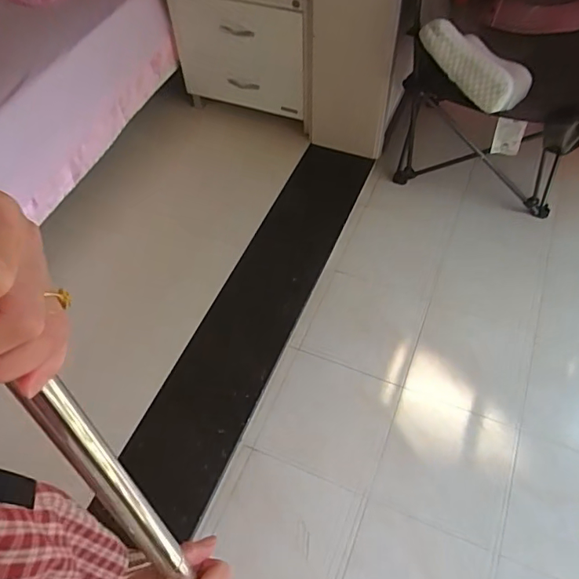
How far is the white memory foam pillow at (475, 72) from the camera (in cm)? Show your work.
Endpoints: (419, 32), (524, 98)
Actual size ≈ 32.1 cm
Size in pixels = √((524 - 419)² + (98 - 32)²) = 124 px
Focal length ≈ 490 px
Depth = focal length × actual size / size in pixels = 490 × 32.1 / 124 = 126.8 cm
